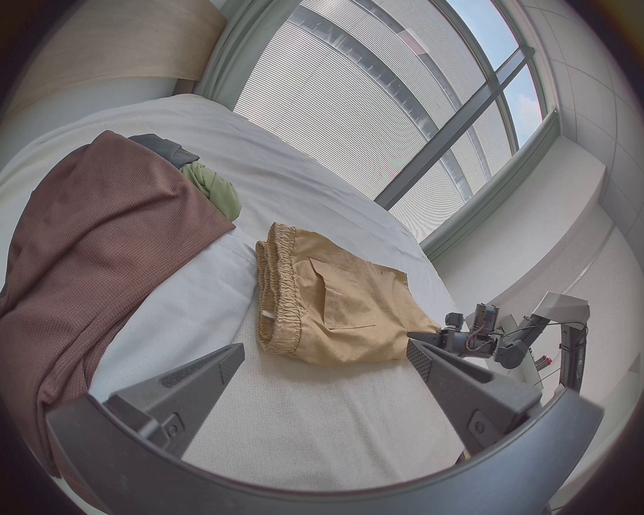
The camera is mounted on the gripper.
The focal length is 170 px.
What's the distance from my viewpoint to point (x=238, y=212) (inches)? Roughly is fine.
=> 10 inches.
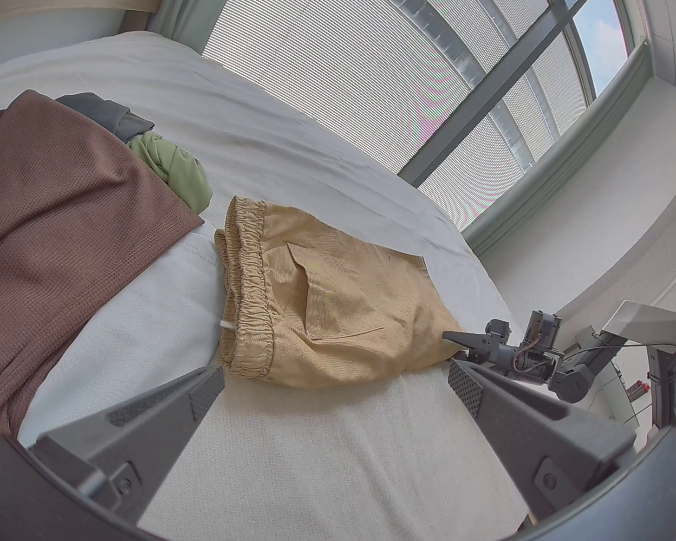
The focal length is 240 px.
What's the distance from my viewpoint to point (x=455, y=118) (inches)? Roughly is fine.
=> 47 inches.
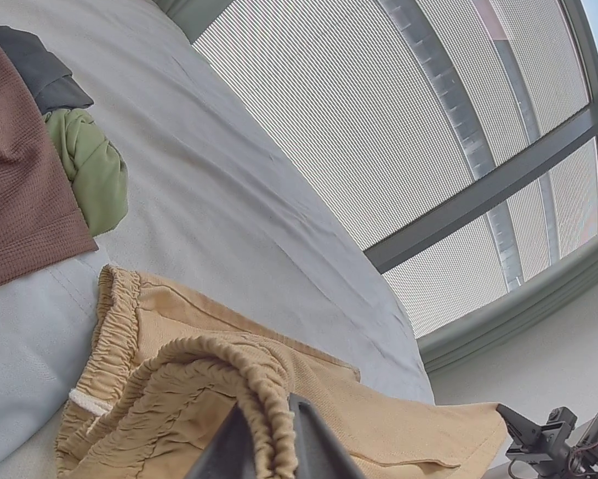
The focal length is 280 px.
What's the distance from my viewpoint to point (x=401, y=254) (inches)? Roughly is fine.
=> 57 inches.
